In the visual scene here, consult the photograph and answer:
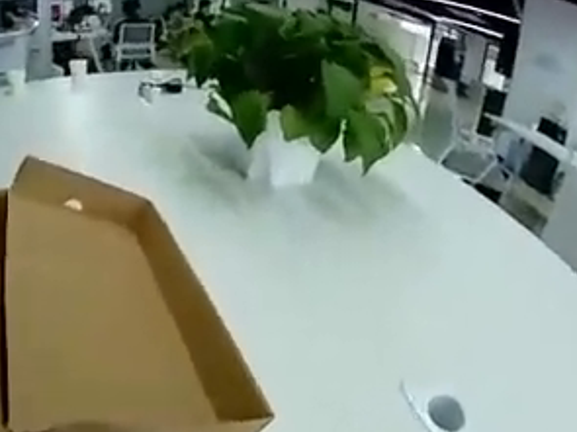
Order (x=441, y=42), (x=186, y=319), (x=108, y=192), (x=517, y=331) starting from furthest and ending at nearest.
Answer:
1. (x=441, y=42)
2. (x=517, y=331)
3. (x=108, y=192)
4. (x=186, y=319)

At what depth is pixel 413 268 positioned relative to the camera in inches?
20.82

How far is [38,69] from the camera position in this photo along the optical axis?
1878 mm

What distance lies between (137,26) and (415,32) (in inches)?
154.15

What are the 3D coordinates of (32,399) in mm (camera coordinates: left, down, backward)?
(129, 92, -165)

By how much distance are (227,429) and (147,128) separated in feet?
2.488

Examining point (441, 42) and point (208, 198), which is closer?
point (208, 198)

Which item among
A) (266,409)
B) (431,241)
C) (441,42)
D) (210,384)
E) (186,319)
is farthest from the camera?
(441,42)

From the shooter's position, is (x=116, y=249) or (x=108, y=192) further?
(x=108, y=192)

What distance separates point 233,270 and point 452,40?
6358 millimetres

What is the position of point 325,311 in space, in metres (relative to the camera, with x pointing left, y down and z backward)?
(-0.039, 0.095, -0.412)

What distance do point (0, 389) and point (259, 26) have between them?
1.640ft

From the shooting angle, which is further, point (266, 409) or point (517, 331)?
point (517, 331)

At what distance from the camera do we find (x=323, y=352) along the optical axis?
14.17 inches

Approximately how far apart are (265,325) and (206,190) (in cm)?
28.7

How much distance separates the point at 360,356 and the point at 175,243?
0.676 ft

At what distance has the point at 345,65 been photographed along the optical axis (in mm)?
544

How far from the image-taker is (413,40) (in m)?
5.728

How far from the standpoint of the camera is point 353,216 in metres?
0.625

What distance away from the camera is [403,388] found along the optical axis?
0.343 metres

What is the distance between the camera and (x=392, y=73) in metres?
0.555

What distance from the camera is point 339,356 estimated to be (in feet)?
1.184

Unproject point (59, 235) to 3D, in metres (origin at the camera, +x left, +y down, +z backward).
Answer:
(0.204, 0.012, -0.331)
